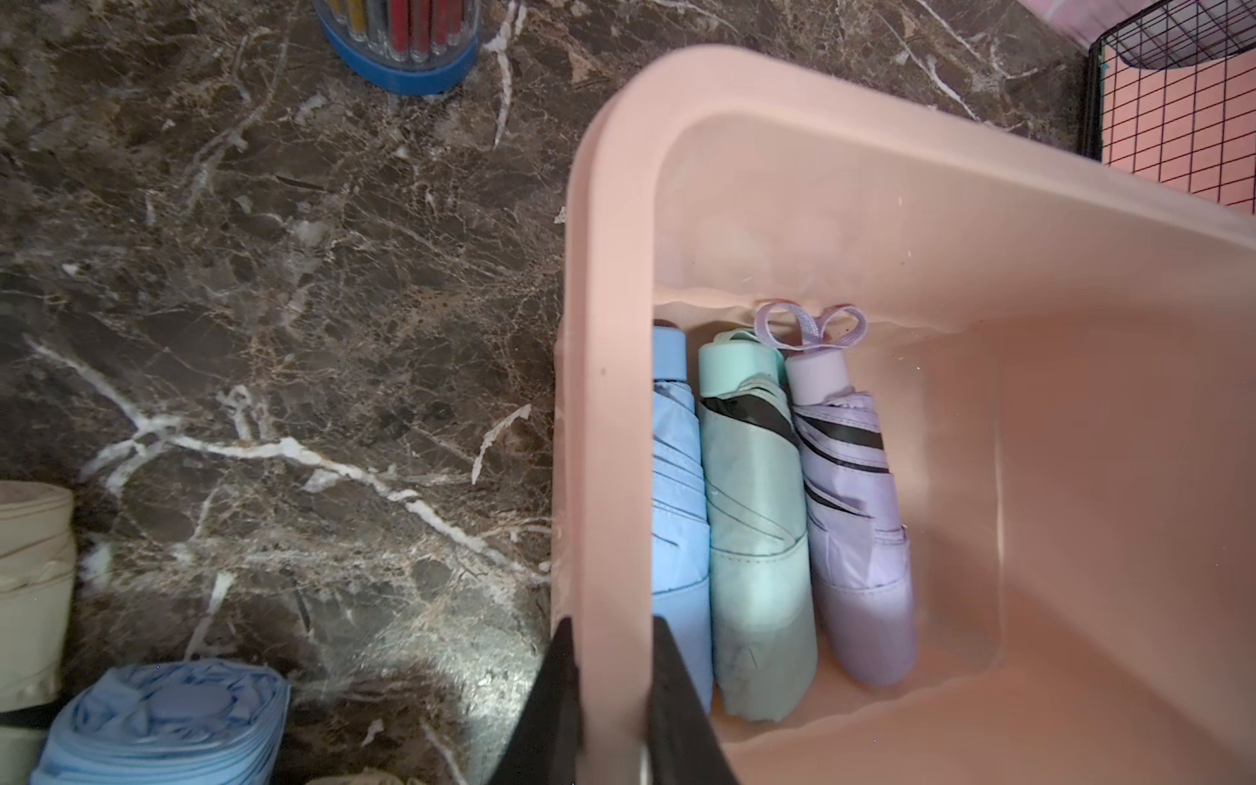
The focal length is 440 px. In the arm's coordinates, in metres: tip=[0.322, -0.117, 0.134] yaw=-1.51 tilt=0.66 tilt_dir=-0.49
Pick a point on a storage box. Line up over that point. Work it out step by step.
Storage box: pixel (1109, 655)
Going straight down, the gripper lands at: (517, 526)
Error right in the image ≈ 0.258 m
Error up in the image ≈ -0.057 m
Image right, in the arm's axes = (cos(yaw), sin(yaw)) = (cos(-1.51), sin(-1.51)) = (0.061, -0.998)
Image up, in the arm's axes = (-sin(yaw), cos(yaw)) = (0.998, 0.061)
Move = error right · image right + error up · image up = 0.258 · (0.061, -0.998) + (-0.057) · (0.998, 0.061) = (-0.041, -0.261) m
Target = tip + move = (0.322, -0.117) + (-0.041, -0.261) = (0.281, -0.378) m
Distance to move = √((-0.041)² + (-0.261)²) = 0.264 m
Lined up to begin with (within 0.02 m)? 0.264 ≥ 0.02, so no
